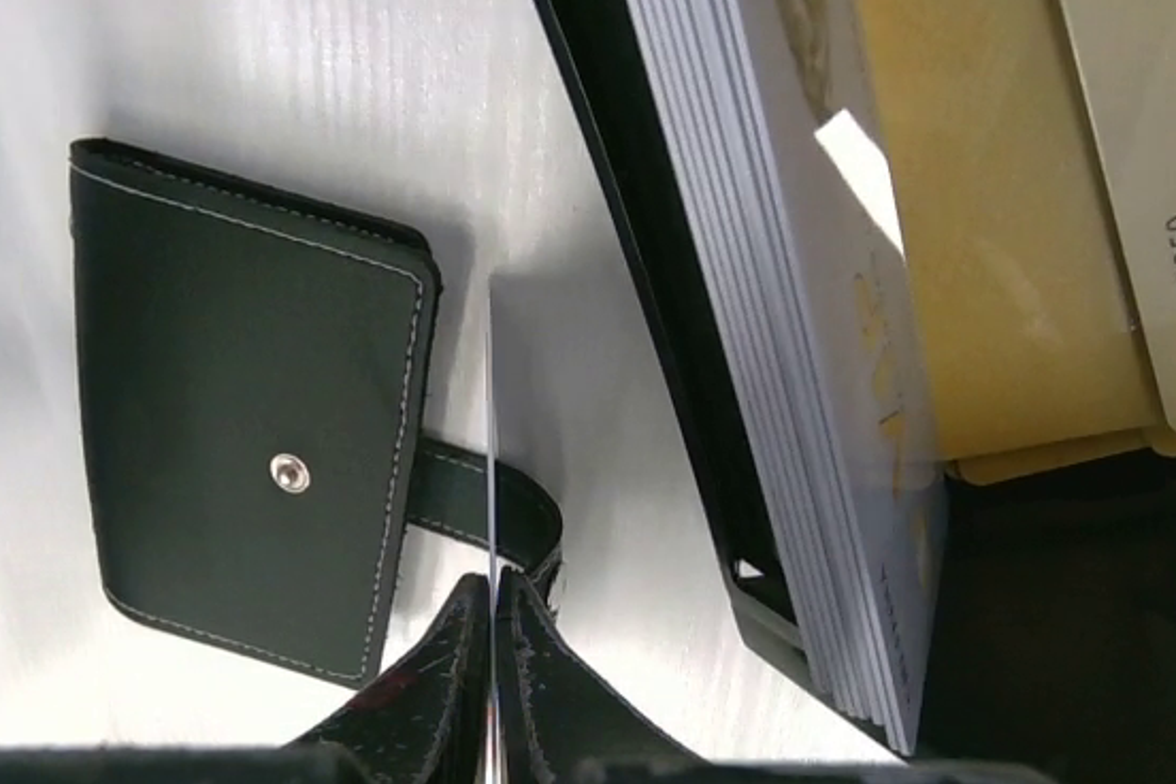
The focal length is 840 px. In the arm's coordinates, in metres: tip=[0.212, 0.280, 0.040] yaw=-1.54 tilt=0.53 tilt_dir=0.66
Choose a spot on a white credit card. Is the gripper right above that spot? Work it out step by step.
White credit card: pixel (1130, 15)
Where the gripper would land: (535, 530)
Gap right in the picture ≈ 0.074 m
Gap up in the picture ≈ 0.091 m
Picture right, in the arm's axes = (cos(yaw), sin(yaw)) = (cos(-1.54), sin(-1.54)) = (0.031, -1.000)
Picture up, in the arm's axes = (-sin(yaw), cos(yaw)) = (1.000, 0.031)
Move = gap right × picture right + gap up × picture up = 0.074 × (0.031, -1.000) + 0.091 × (1.000, 0.031) = (0.093, -0.071) m
Goal = tip + move = (0.212, 0.280) + (0.093, -0.071) = (0.305, 0.209) m
Distance to move = √(0.093² + (-0.071)²) = 0.117 m
Lined up (within 0.02 m)? 0.117 ≥ 0.02, so no
